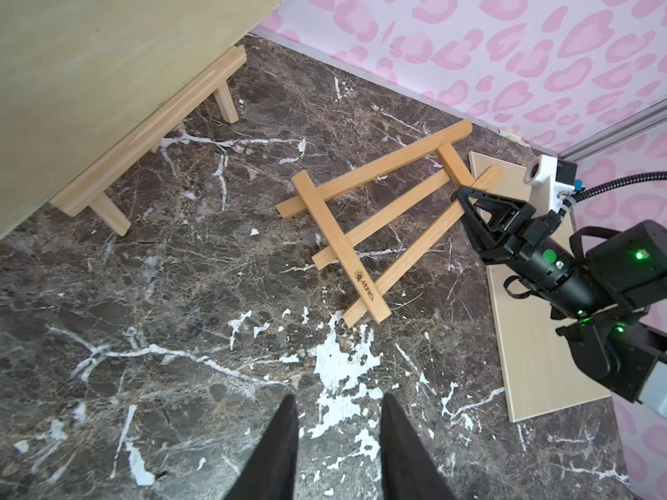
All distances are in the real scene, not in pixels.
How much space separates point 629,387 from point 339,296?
1.039 ft

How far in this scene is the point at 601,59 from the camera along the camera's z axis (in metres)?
0.483

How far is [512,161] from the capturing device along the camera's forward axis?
601 millimetres

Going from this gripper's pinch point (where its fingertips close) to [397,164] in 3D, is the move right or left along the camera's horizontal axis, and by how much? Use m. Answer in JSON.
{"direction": "right", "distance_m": 0.081}

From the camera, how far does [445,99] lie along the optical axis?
568 millimetres

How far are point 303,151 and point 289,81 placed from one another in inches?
4.24

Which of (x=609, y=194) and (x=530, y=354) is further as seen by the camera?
(x=609, y=194)

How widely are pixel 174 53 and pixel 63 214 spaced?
0.184 meters

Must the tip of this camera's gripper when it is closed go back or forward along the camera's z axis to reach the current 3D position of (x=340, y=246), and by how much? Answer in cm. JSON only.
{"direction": "forward", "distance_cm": 22.7}

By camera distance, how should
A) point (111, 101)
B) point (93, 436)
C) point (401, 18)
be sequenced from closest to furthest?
point (111, 101)
point (93, 436)
point (401, 18)

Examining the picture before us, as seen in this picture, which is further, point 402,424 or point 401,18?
point 401,18

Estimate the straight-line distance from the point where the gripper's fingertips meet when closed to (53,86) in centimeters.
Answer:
25.3

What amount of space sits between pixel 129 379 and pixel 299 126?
34.9 centimetres

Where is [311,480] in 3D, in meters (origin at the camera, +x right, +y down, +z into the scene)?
(-0.025, 0.241, 0.314)

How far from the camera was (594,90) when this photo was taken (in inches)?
21.30

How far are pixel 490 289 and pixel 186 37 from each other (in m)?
0.529

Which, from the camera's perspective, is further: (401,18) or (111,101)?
(401,18)

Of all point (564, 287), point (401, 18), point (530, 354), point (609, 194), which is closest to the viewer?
point (564, 287)

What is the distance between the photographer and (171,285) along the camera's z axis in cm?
30.4

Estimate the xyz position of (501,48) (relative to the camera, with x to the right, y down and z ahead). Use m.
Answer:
(0.287, -0.322, 0.469)

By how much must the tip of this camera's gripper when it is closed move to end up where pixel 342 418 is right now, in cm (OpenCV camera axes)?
(0.9, 14.3, 24.6)

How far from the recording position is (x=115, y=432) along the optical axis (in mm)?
261

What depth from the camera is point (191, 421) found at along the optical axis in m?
0.284

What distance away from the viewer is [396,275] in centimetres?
35.2

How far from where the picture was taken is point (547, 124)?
62.9 cm

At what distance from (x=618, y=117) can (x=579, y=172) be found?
0.452ft

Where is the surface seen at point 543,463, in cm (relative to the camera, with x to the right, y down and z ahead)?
(34.4, 32.7, 45.1)
